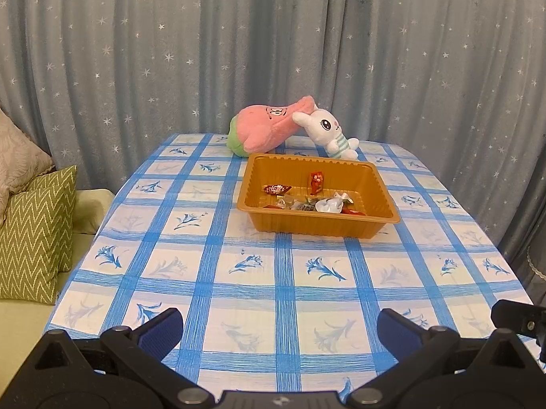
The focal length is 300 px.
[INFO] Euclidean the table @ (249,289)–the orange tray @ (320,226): 166 mm.
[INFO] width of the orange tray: 276 mm.
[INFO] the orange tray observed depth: 496 mm.
